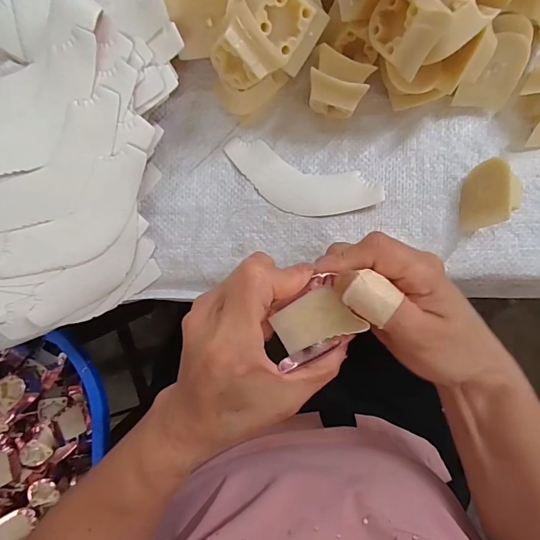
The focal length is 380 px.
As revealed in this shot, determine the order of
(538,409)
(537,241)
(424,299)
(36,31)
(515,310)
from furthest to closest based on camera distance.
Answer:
(515,310)
(537,241)
(36,31)
(538,409)
(424,299)

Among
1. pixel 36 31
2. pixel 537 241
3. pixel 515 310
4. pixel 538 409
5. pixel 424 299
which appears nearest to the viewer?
pixel 424 299

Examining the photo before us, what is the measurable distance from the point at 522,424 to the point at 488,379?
1.51 inches

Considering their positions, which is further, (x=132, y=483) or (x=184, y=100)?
(x=184, y=100)

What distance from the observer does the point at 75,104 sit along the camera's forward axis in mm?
239

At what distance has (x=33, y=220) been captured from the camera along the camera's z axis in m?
0.251

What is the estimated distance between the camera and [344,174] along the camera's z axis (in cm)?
28.2

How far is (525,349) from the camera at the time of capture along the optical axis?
95.8cm

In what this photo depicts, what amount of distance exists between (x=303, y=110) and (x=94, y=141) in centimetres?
14.5

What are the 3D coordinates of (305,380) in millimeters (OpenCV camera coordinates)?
(19, 58, 196)

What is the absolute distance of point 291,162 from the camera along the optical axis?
284 millimetres

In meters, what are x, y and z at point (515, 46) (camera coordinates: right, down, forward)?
(0.159, -0.144, 0.247)

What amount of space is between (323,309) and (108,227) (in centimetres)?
15.8

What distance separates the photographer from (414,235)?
0.280 meters

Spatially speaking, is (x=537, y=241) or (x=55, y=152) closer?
(x=55, y=152)

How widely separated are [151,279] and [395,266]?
177 mm

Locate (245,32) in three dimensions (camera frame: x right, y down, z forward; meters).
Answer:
(-0.013, -0.132, 0.218)

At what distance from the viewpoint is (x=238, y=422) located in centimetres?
19.4

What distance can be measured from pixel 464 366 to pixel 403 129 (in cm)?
17.7

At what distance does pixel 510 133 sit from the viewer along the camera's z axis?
280mm

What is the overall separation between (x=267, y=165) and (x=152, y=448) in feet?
0.657

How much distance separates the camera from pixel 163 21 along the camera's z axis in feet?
0.774

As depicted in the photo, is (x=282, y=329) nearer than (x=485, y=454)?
Yes
